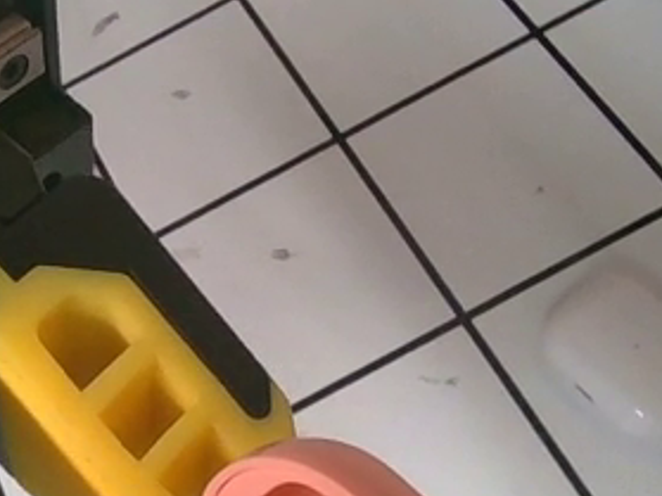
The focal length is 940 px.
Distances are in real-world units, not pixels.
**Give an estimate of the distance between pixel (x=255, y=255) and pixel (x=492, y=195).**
102 mm

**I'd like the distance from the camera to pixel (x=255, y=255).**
406 mm

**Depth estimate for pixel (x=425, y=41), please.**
448 mm

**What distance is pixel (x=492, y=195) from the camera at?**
411 mm

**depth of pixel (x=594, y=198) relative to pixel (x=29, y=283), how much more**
300 mm

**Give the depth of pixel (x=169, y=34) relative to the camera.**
462 mm

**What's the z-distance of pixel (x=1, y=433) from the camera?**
117 mm

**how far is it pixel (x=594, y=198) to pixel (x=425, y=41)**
106 mm

